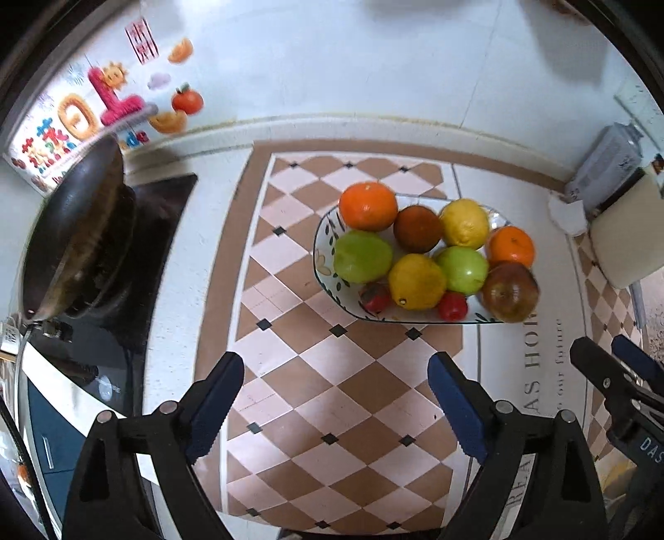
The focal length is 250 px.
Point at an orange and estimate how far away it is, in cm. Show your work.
Location: (367, 207)
Edges: (339, 206), (397, 206)
Span in the image = 397 − 339 = 58 px
Physical span ≈ 6.2 cm
Distance = focal length × physical span ÷ span in the image = 250 × 6.2 ÷ 58 = 26.7 cm
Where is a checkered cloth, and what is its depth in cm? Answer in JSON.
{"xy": [342, 441], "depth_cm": 23.5}
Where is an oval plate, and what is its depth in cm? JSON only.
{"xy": [344, 293], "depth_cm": 27.1}
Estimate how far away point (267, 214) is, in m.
0.331
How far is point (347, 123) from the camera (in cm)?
34.3
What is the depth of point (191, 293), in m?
0.298
